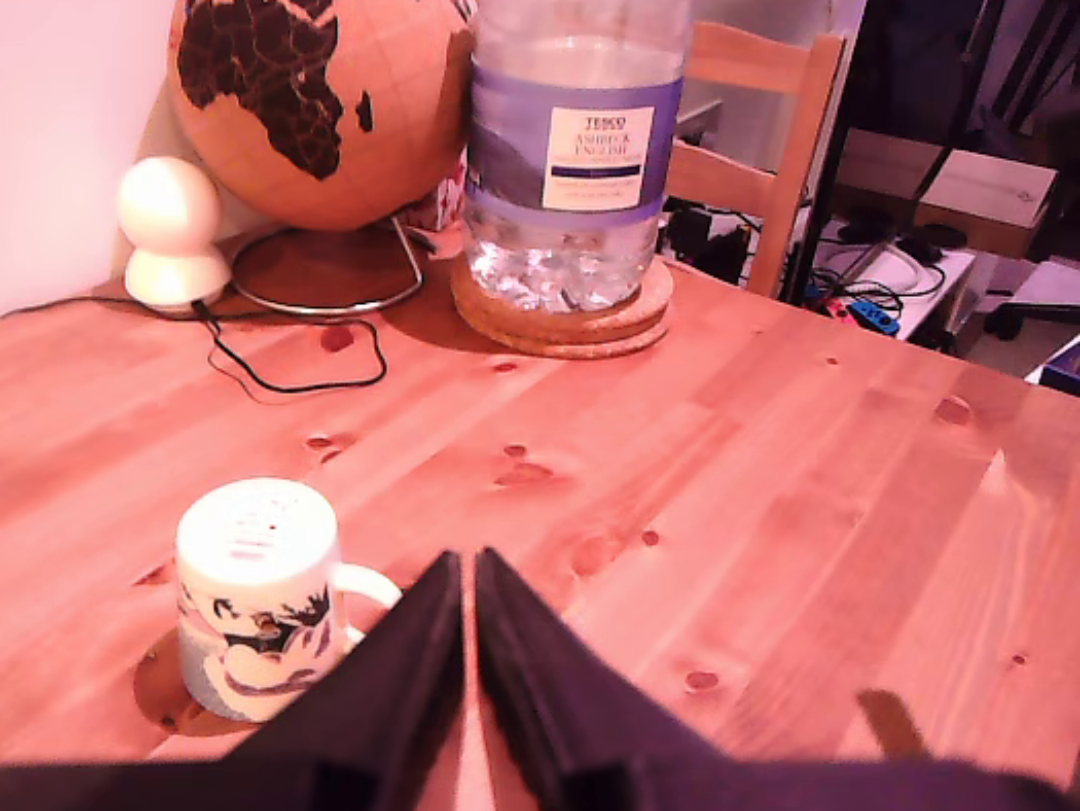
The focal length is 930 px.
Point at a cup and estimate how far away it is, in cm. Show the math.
Pixel: (264, 579)
Edges: (182, 651), (335, 526)
Span in pixels = sqrt((335 - 182)^2 + (651 - 526)^2) = 198 px
Real span: about 9.0 cm
Depth = focal length * real span / span in pixels = 930 * 9.0 / 198 = 42.3 cm
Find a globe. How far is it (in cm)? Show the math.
Pixel: (319, 66)
Edges: (170, 53), (467, 77)
Span in pixels = sqrt((467 - 170)^2 + (77 - 53)^2) = 298 px
Real span: about 22.3 cm
Depth = focal length * real span / span in pixels = 930 * 22.3 / 298 = 69.6 cm
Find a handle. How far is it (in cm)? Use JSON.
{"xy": [350, 579], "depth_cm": 41.4}
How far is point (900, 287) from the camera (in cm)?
173.1
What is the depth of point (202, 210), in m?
0.741
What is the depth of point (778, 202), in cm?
101.6
